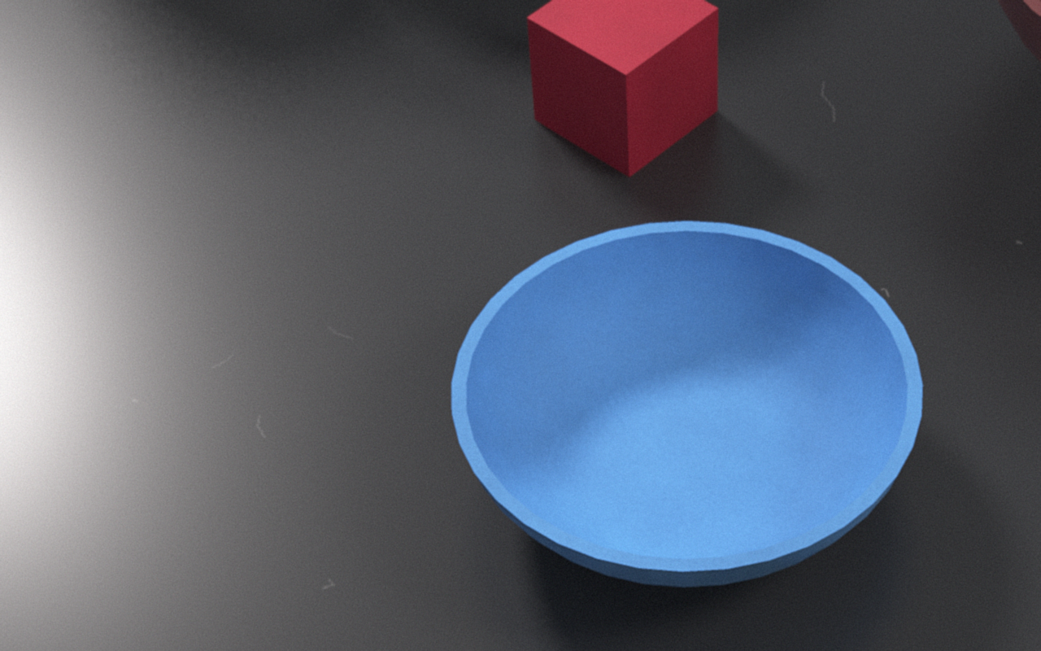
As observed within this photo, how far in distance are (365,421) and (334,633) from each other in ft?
0.187

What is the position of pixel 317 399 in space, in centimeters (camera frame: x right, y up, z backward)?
(-4.5, -1.6, -50.7)

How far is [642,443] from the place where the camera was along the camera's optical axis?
19.18 inches

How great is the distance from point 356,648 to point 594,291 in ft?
0.319

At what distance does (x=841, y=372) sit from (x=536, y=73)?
0.383 feet

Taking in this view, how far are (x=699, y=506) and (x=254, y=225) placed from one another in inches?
5.44

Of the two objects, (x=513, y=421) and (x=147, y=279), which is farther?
(x=147, y=279)

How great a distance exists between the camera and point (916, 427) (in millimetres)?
457

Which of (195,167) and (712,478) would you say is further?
(195,167)

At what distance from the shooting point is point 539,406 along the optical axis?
1.612 ft

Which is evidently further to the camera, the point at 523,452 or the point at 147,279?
the point at 147,279

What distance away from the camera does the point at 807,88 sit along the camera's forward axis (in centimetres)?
56.9

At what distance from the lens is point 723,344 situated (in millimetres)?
503

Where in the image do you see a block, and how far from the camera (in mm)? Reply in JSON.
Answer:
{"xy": [624, 74], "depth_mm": 528}

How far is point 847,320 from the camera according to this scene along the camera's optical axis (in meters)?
0.488

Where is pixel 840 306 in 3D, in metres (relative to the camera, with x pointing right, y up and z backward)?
(0.068, 0.004, -0.490)

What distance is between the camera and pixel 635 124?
541mm

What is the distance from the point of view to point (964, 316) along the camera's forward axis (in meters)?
0.513
